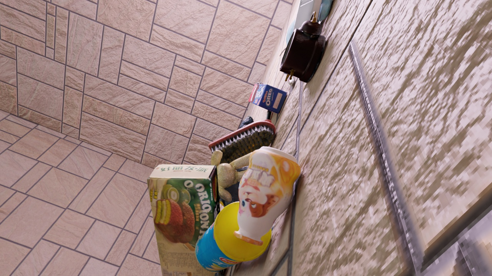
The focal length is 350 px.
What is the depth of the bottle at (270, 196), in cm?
40.6
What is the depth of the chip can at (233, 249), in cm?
51.4
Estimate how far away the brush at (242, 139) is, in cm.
75.9
